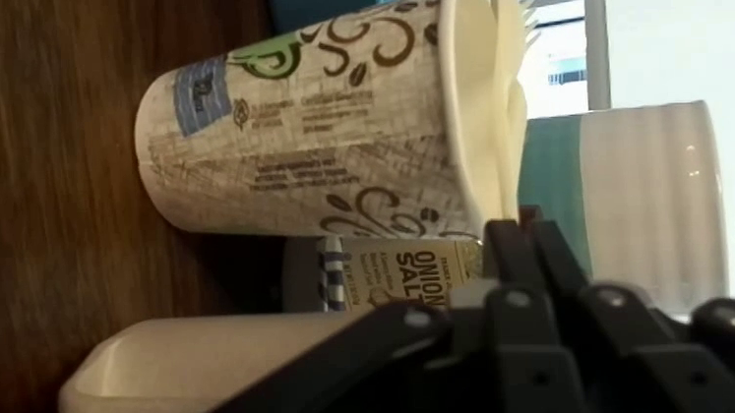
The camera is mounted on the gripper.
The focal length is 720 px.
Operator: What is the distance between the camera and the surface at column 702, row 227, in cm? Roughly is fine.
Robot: Somewhere near 38 cm.
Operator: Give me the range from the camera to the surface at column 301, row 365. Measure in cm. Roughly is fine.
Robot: 11 cm or so.
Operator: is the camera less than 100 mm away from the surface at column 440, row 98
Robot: no
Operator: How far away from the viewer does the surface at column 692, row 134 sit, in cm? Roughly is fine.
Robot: It's roughly 39 cm from the lens.
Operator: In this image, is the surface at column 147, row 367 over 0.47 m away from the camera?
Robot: no
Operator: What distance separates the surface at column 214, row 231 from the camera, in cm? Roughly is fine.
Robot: Maybe 26 cm.
